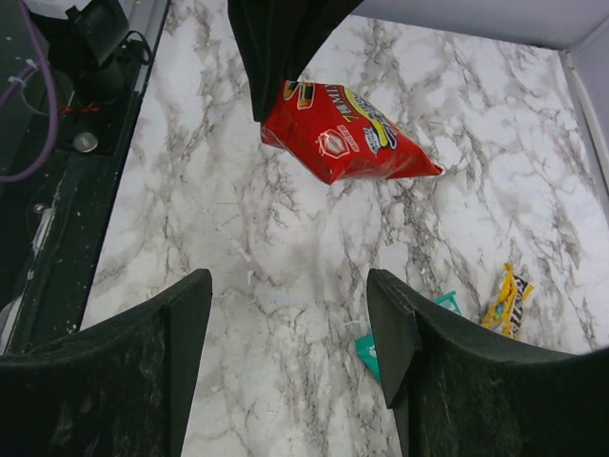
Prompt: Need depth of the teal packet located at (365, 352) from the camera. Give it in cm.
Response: 42.5

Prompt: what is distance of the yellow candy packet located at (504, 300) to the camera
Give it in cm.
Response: 45.2

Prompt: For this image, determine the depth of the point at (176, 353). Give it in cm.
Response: 10.6

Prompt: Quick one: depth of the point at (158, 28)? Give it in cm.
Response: 57.9

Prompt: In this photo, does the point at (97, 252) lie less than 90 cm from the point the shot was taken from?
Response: yes

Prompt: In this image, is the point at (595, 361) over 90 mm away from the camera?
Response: no

